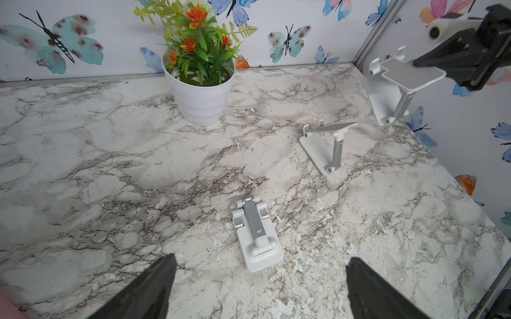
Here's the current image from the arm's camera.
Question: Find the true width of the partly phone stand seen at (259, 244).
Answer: 6.5 cm

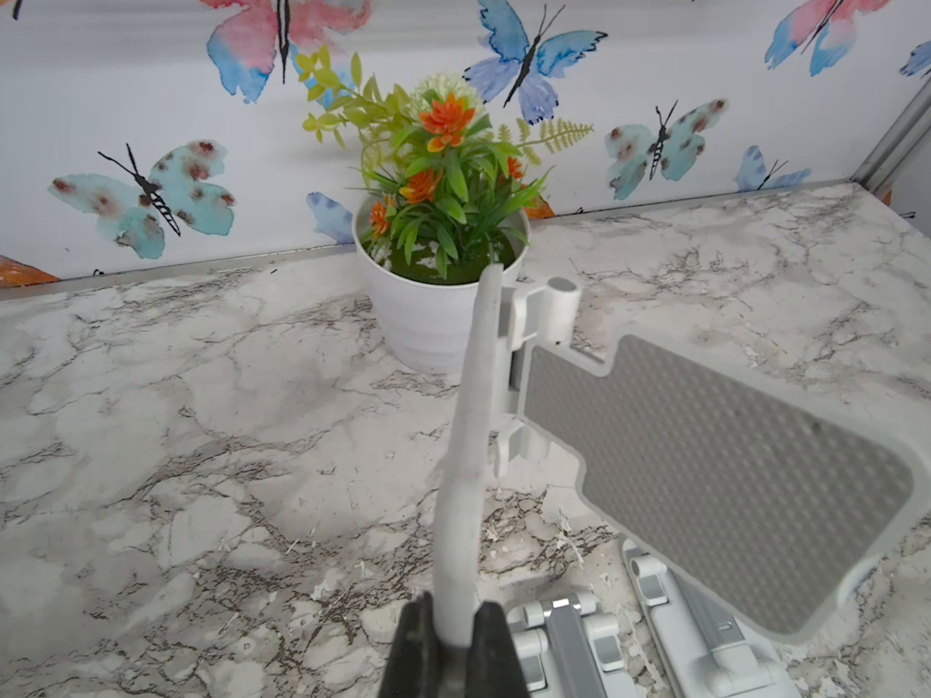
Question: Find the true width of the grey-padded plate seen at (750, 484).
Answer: 4.1 cm

